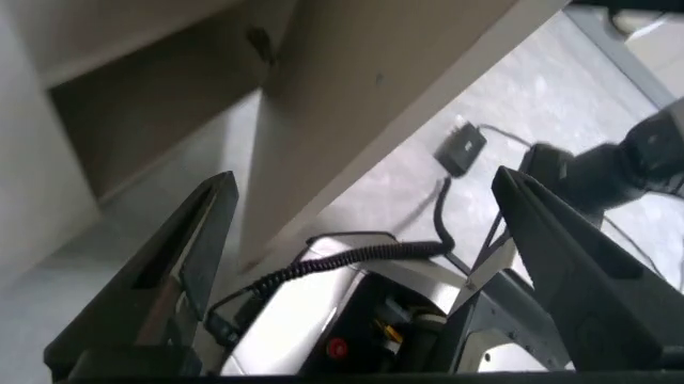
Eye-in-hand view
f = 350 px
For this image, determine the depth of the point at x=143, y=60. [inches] I'd say 25 in.
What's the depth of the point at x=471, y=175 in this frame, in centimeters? Approximately 114 cm.
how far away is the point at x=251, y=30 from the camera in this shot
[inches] I'd estimate 24 in.
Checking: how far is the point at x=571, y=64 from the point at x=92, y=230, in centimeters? Close to 234 cm.
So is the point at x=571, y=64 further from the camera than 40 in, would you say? Yes.
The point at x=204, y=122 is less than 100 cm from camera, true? Yes.
